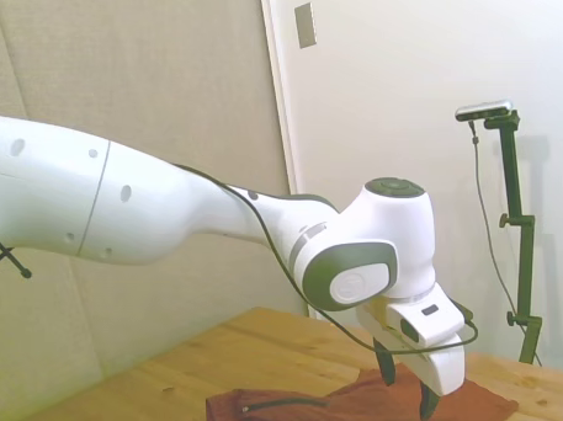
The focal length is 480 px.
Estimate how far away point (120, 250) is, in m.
0.410
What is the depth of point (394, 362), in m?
0.735
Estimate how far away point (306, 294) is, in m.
0.527
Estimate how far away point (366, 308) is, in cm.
69.7
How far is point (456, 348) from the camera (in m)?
0.572
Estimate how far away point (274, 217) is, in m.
0.592
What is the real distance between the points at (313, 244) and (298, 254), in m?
0.023
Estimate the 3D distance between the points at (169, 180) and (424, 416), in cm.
46.8
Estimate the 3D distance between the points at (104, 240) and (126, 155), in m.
0.074
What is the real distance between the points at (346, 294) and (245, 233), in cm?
15.1
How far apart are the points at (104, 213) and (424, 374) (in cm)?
41.7
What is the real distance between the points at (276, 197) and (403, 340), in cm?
24.7
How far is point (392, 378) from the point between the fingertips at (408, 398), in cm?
4.1
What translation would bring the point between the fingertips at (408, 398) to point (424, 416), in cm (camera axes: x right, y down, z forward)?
1.4, 1.1, -4.9
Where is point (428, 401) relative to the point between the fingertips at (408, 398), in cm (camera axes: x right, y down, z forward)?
1.5, -1.6, -6.9
